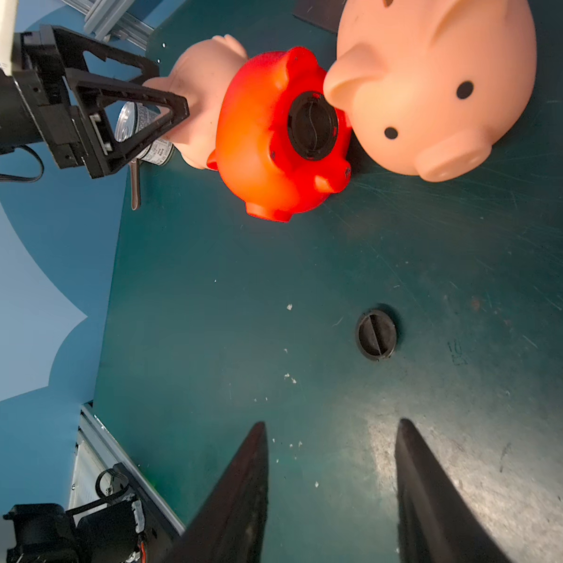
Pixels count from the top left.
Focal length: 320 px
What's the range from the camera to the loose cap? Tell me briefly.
The estimated depth of the loose cap from the camera is 24.2 centimeters.

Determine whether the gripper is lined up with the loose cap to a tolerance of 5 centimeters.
No

